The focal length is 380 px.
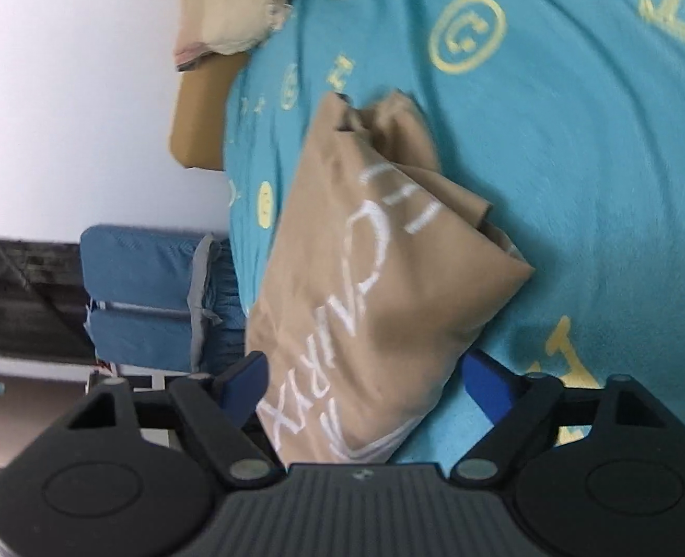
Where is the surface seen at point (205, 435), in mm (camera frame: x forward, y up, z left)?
(68, -31, 27)

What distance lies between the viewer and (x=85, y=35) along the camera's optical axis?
82.2 cm

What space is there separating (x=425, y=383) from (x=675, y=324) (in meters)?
0.12

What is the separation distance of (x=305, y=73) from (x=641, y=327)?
0.50m

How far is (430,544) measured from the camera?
0.04 m

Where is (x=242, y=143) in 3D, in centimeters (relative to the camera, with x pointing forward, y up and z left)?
(79.4, 29.1, 22.2)

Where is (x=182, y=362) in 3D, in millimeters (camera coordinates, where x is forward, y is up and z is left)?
(1744, -412, 777)

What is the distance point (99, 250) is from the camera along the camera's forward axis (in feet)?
4.31

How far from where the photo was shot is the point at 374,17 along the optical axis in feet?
1.11

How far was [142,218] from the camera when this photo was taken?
4.399ft

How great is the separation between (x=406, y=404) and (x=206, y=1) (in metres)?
0.98

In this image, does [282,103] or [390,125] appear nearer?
[390,125]

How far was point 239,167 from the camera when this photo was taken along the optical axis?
0.80 meters

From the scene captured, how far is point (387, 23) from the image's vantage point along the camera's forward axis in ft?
1.03

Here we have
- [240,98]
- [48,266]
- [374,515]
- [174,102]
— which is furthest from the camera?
[48,266]

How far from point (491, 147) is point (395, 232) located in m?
0.09

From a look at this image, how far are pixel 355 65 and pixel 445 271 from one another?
291mm

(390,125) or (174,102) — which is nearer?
(390,125)

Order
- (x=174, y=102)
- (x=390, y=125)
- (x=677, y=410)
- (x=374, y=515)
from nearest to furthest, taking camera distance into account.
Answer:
1. (x=374, y=515)
2. (x=677, y=410)
3. (x=390, y=125)
4. (x=174, y=102)

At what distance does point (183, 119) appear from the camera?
3.432 ft

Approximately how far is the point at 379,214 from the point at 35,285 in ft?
6.48

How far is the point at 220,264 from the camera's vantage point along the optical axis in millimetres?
1319
